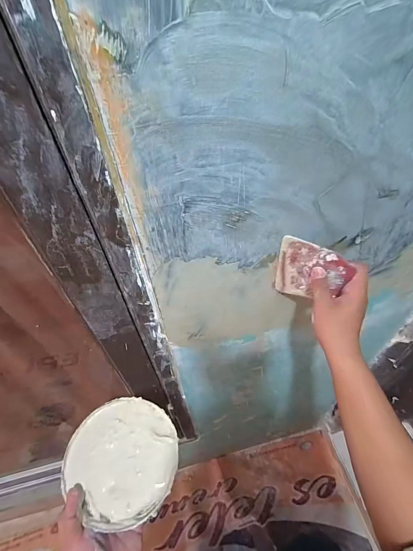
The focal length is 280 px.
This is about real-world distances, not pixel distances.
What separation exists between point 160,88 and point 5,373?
4.255 feet

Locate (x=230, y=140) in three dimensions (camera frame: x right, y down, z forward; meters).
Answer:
(0.025, -0.137, 0.288)

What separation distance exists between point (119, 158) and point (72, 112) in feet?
0.171

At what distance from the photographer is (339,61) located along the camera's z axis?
0.260 m

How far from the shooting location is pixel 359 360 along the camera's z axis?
15.11 inches

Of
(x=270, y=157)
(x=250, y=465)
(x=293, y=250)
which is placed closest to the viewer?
(x=270, y=157)

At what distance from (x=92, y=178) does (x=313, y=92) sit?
233 millimetres

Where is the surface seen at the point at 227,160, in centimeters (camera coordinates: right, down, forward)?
(2.3, -12.3, 30.2)

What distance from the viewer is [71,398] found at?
55.99 inches

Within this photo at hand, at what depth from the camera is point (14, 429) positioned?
1.237m

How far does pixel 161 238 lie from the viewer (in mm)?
356

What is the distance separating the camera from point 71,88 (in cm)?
23.1

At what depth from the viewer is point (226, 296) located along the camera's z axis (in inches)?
18.53

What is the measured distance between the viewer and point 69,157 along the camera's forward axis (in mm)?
270

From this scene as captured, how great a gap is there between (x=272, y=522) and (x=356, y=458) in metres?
1.039

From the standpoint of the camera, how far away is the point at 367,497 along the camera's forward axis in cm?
34.2

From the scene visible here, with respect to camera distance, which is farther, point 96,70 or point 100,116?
point 100,116

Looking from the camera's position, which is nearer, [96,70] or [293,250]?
[96,70]

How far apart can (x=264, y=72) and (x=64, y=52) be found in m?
0.164

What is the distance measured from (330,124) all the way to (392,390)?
3.021 ft

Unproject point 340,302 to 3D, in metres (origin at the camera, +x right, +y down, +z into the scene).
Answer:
(0.182, 0.037, 0.384)

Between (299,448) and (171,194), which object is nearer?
(171,194)

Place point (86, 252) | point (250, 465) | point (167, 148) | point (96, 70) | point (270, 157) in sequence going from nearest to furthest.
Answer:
point (96, 70), point (167, 148), point (270, 157), point (86, 252), point (250, 465)
